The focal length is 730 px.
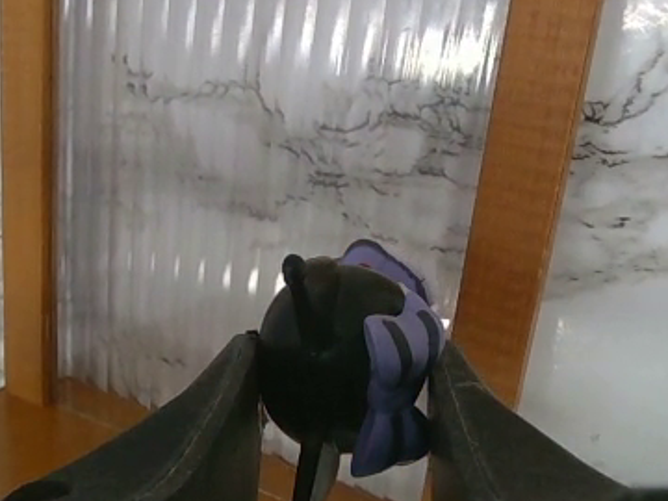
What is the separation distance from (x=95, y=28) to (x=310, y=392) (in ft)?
0.576

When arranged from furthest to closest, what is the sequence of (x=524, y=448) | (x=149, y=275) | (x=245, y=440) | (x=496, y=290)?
(x=149, y=275) > (x=496, y=290) > (x=245, y=440) > (x=524, y=448)

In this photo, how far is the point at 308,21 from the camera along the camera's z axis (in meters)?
0.215

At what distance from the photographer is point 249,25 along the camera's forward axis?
0.225 meters

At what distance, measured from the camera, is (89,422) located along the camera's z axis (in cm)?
26.8

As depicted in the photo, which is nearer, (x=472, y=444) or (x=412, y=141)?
(x=472, y=444)

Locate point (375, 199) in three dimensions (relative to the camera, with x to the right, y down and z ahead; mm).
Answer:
(13, -15, 216)

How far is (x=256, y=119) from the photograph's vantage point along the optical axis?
230 mm

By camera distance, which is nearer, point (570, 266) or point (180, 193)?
point (570, 266)

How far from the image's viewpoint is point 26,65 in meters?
0.247

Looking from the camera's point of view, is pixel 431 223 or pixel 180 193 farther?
pixel 180 193

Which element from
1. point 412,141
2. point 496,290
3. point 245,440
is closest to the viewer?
point 245,440

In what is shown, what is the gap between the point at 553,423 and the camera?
0.205m

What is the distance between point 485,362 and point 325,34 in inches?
4.13

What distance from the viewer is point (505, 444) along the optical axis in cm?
8.9

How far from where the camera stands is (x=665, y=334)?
186 millimetres

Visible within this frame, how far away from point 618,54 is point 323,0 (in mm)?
85

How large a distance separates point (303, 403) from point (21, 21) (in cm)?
17.9

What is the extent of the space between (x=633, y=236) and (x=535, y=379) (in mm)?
50

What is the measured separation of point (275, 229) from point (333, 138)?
0.036 meters

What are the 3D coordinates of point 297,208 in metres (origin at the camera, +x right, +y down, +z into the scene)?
(-0.011, -0.013, 0.229)

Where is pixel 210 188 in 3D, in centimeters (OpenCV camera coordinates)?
(-4.0, -2.0, 24.4)

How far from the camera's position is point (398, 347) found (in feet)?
0.421
